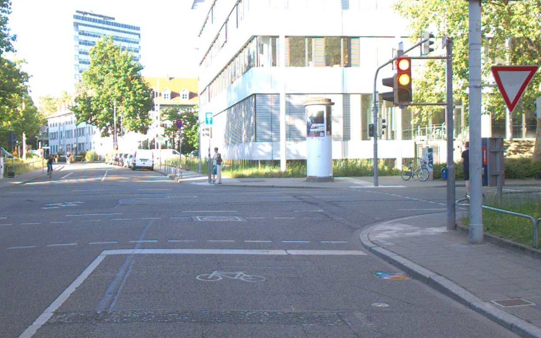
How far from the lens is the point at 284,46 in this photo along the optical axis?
43213mm

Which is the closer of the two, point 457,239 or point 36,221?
point 457,239

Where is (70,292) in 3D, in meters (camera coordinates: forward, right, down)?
(7.81, -2.26, 1.34)

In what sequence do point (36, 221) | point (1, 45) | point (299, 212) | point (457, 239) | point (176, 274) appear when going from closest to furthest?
point (176, 274)
point (457, 239)
point (36, 221)
point (299, 212)
point (1, 45)

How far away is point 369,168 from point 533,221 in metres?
29.9

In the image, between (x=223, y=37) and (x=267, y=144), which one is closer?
(x=267, y=144)

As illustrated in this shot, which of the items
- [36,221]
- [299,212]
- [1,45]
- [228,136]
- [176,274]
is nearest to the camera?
[176,274]

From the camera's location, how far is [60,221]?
16.4 meters

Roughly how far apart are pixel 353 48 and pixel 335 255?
38.6 meters

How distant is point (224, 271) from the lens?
9264 millimetres

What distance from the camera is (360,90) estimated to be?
4818 cm

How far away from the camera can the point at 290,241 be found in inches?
500

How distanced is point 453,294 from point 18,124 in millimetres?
51816

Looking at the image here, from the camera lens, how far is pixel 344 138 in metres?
48.2

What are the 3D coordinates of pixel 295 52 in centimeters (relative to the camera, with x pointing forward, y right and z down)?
(5237, 189, -835)

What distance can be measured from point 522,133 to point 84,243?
43.9m

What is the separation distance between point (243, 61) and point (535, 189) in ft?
123

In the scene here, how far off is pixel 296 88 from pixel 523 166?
16316 mm

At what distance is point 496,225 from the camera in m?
11.9

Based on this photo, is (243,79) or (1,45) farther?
(243,79)

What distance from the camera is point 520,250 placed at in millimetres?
10468

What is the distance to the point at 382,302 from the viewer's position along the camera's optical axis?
25.4 feet

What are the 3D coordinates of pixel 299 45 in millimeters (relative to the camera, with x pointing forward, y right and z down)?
(52408, 2151, -8872)
